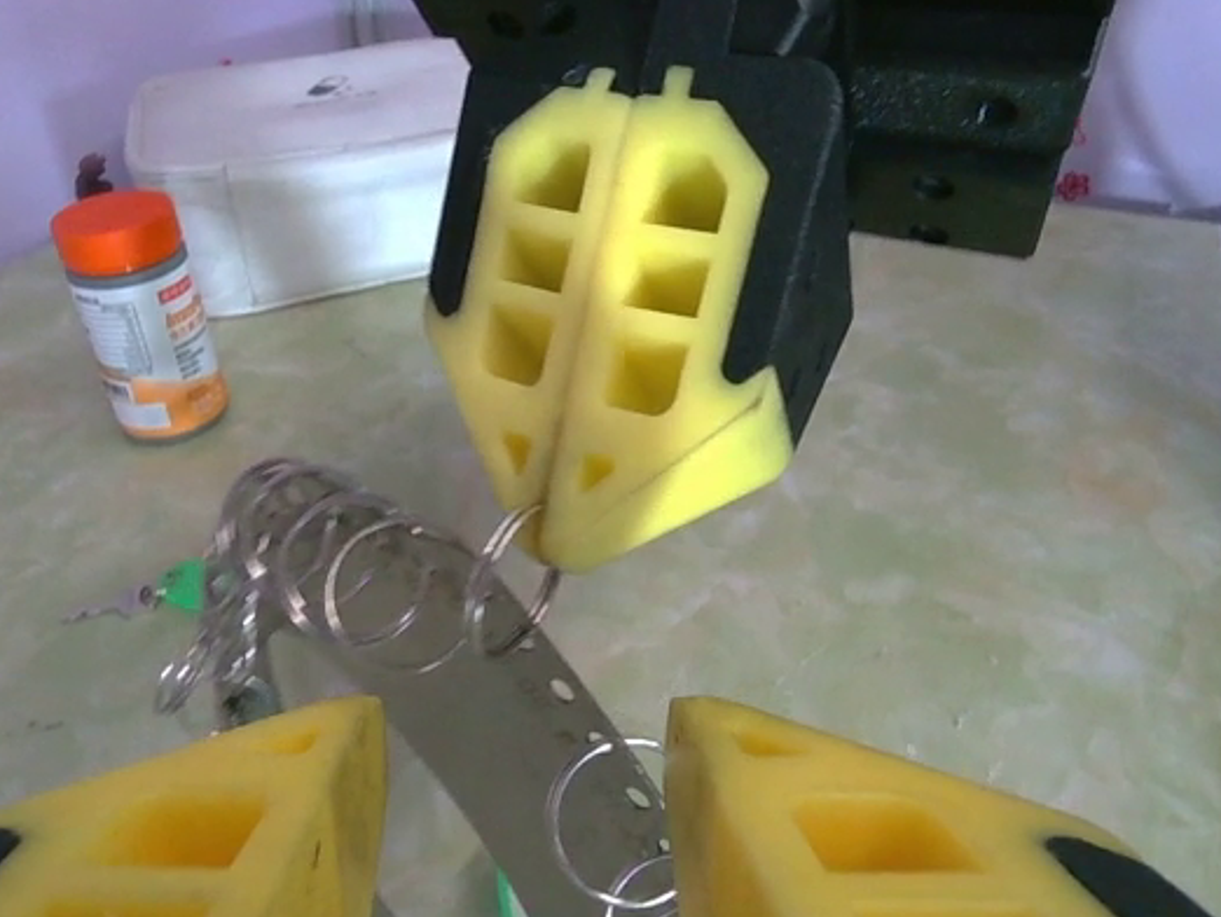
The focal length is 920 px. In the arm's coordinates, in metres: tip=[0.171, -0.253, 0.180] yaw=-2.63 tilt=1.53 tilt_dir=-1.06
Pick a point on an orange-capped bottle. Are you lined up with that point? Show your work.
Orange-capped bottle: at (139, 316)
Going straight down, the gripper lands: below the picture
Offset right in the picture ≈ -0.174 m
Offset up in the picture ≈ 0.288 m
Picture right, in the arm's axes = (cos(yaw), sin(yaw)) = (cos(-2.63), sin(-2.63)) = (-0.872, -0.490)
Picture up, in the arm's axes = (-sin(yaw), cos(yaw)) = (0.490, -0.872)
Move = offset right × picture right + offset up × picture up = -0.174 × (-0.872, -0.490) + 0.288 × (0.490, -0.872) = (0.293, -0.166) m
Target = tip + move = (0.171, -0.253) + (0.293, -0.166) = (0.464, -0.419) m
Distance to move = √(0.293² + (-0.166)²) = 0.337 m
Lined up (within 0.02 m)? 0.337 ≥ 0.02, so no
